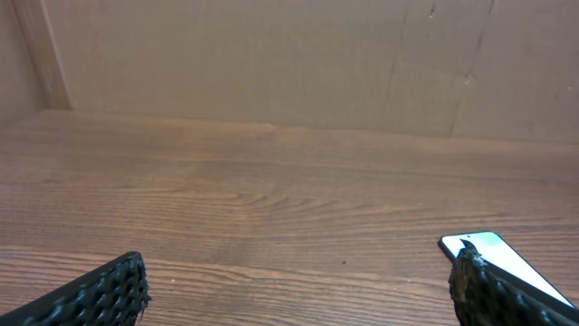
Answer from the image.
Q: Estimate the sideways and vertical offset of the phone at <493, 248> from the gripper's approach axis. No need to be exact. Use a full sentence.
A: To center the phone at <493, 248> on the tool axis, the gripper moves 23 cm to the right and 16 cm down.
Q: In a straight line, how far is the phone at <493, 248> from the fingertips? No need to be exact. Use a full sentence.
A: The Euclidean distance from the gripper fingertips to the phone at <493, 248> is 33 cm.
